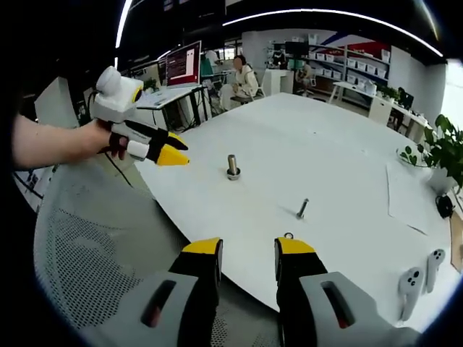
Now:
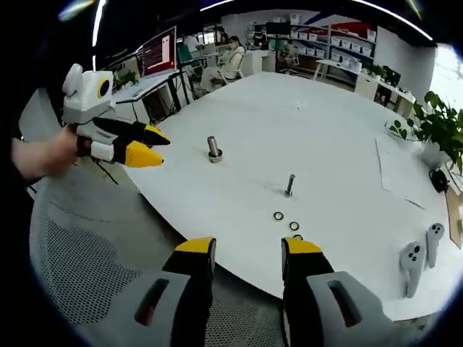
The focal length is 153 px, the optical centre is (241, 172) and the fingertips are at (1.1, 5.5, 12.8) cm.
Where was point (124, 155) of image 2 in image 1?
[157, 155]
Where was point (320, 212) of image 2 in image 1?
[328, 235]
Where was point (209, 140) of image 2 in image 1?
[229, 158]
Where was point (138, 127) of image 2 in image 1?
[163, 133]
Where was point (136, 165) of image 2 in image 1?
[166, 164]
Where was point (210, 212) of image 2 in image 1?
[224, 227]
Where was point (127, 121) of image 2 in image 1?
[152, 127]
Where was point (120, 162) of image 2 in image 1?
[152, 160]
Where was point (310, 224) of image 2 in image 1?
[319, 246]
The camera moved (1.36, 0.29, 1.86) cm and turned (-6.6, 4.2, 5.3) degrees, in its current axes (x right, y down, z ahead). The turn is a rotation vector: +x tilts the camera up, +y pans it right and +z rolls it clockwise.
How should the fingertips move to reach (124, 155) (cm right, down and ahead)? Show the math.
Match in image 1: (157, 155)
Lens distortion: too large to triangulate
Depth by eye ≈ 14.0 cm
Right of the camera ≈ -13.9 cm
Down from the camera ≈ -2.0 cm
From the fingertips = (right, down, depth) − fingertips = (-13.9, -2.0, 14.0) − (1.1, 5.5, 12.8) = (-15.0, -7.5, 1.2) cm
Between the fingers? no
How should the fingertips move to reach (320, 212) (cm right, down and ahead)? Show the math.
Match in image 1: (328, 235)
Lens distortion: too large to triangulate
Depth by eye ≈ 26.5 cm
Right of the camera ≈ 15.3 cm
Down from the camera ≈ 7.8 cm
From the fingertips = (right, down, depth) − fingertips = (15.3, 7.8, 26.5) − (1.1, 5.5, 12.8) = (14.2, 2.3, 13.7) cm
Between the fingers? no
